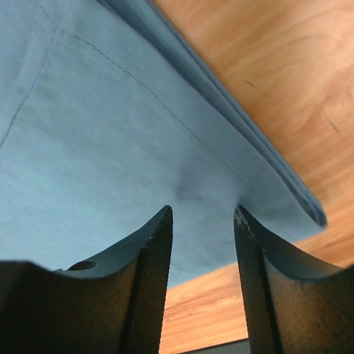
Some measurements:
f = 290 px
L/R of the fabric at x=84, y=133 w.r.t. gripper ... left
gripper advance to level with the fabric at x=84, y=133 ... 2.7 centimeters
